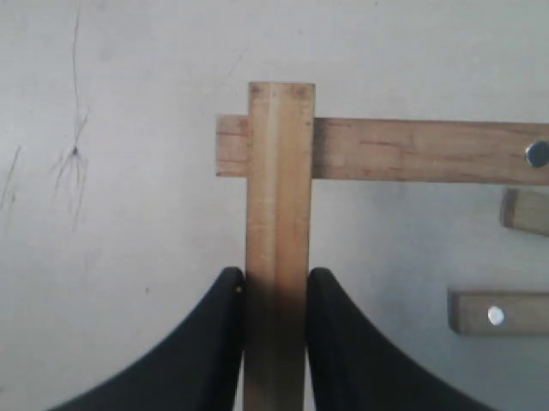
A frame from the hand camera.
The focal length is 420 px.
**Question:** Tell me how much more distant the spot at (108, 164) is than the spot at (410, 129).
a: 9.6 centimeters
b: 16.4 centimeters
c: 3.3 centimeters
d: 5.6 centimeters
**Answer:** a: 9.6 centimeters

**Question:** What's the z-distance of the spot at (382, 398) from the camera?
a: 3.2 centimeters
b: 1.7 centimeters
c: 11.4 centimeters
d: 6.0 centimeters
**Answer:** d: 6.0 centimeters

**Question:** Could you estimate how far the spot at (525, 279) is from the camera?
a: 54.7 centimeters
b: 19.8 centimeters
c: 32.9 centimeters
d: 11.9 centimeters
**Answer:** b: 19.8 centimeters

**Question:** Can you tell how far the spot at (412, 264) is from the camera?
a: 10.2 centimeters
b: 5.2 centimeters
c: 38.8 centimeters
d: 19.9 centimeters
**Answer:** d: 19.9 centimeters

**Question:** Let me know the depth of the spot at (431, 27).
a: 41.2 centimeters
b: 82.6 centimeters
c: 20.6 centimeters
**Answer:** c: 20.6 centimeters

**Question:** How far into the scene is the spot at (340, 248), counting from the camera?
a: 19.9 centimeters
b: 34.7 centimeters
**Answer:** a: 19.9 centimeters

